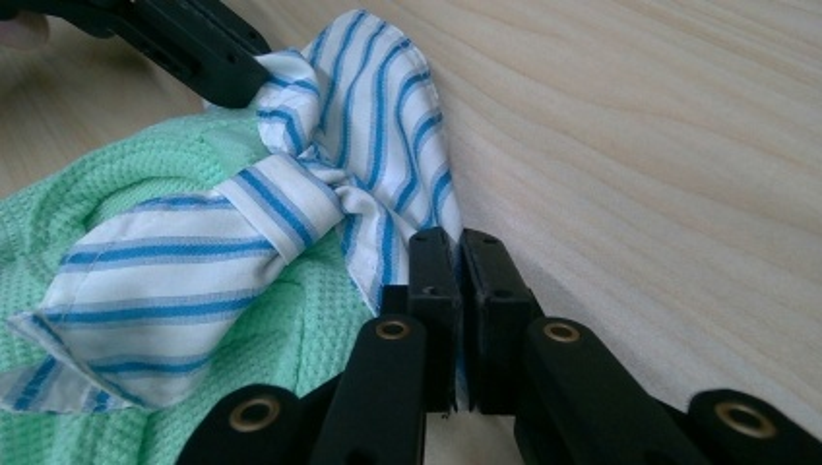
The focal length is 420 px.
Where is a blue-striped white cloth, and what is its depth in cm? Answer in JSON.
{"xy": [163, 276], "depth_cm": 7.8}
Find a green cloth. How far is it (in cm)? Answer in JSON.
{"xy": [285, 343], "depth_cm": 9.3}
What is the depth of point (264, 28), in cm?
18.3
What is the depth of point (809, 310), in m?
0.099
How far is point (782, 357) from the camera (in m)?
0.096
